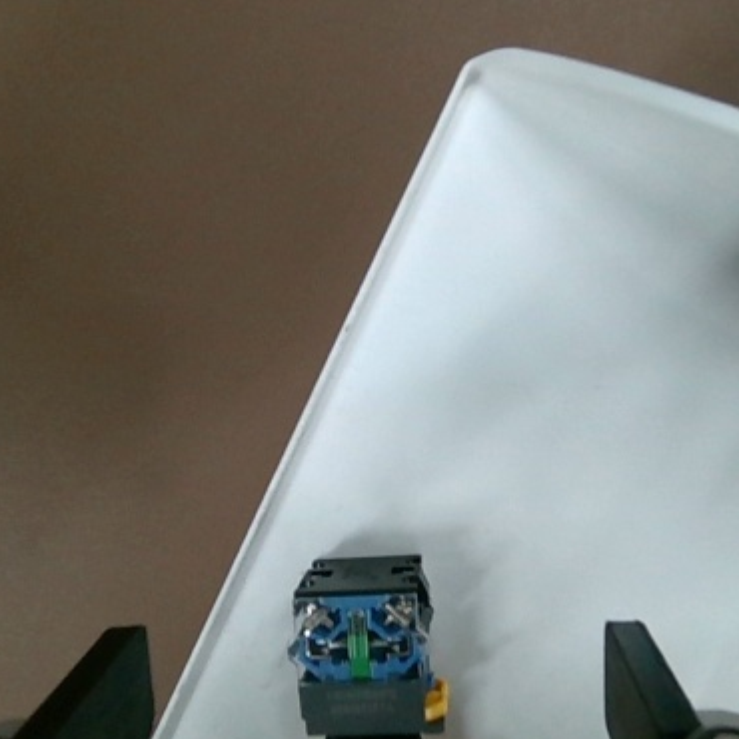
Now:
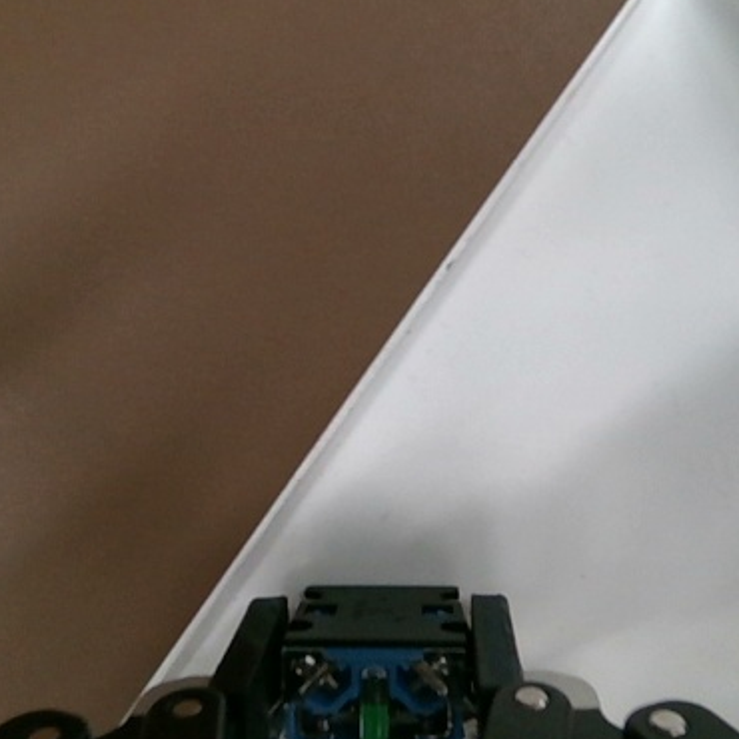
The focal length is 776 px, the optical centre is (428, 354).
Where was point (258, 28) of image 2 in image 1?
[227, 120]
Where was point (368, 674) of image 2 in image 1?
[352, 614]
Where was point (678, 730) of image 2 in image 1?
on the gripper
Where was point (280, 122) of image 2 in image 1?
[258, 194]
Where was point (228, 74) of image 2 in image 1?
[209, 162]
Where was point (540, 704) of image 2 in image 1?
on the gripper
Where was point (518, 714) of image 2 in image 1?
on the gripper
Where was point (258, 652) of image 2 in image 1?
on the gripper
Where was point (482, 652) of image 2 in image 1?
on the gripper
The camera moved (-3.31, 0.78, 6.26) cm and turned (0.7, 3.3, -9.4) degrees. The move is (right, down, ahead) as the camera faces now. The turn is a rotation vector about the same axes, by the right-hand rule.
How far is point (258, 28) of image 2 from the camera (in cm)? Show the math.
In image 1: (227, 120)
Lens distortion: small
Corrected for the turn = (227, 120) rotated by (-0.7, -3.3, 9.4) degrees = (221, 93)
Shift in y = 93 - 28 = 65 px
Pixels from centre = 93 - 354 = -261 px
Depth = (focal length * move down - pixels from centre * move ahead) / shift = (776 * 0.78 - (-261) * 6.26) / 65 = (605.28 - (-1633.86)) / 65 = 2239.14 / 65 = 34.4 cm
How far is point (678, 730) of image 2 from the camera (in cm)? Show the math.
In image 1: it moves with the camera, so can't triangulate
Estimated depth ≈ 10.5 cm
